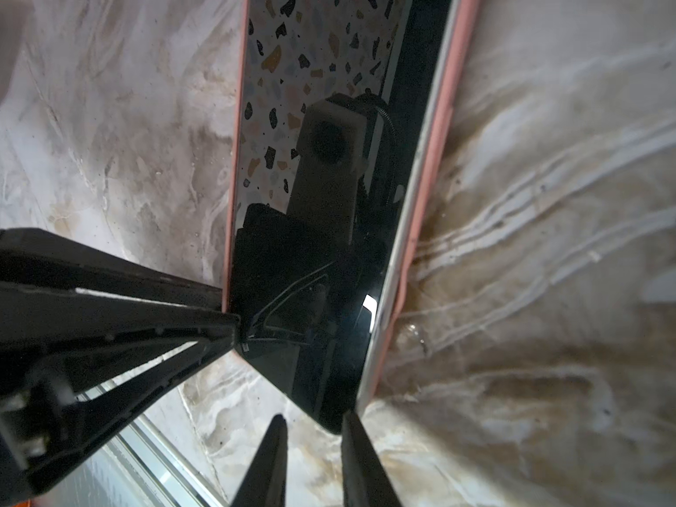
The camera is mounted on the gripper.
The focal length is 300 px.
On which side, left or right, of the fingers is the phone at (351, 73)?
My answer: right.
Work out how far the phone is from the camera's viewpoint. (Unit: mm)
About 87 mm.
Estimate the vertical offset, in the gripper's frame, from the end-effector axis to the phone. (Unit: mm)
Move 94 mm up.
